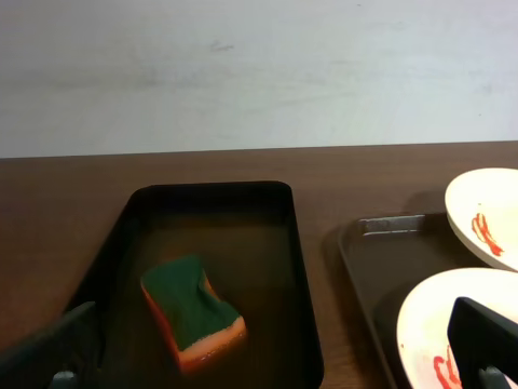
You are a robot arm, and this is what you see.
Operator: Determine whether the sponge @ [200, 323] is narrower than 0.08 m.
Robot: Yep
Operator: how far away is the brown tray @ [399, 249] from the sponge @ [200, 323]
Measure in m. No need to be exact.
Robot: Close to 0.23 m.
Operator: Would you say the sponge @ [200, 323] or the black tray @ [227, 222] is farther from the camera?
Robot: The black tray is deeper.
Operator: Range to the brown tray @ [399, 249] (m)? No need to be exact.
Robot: Approximately 0.38 m.
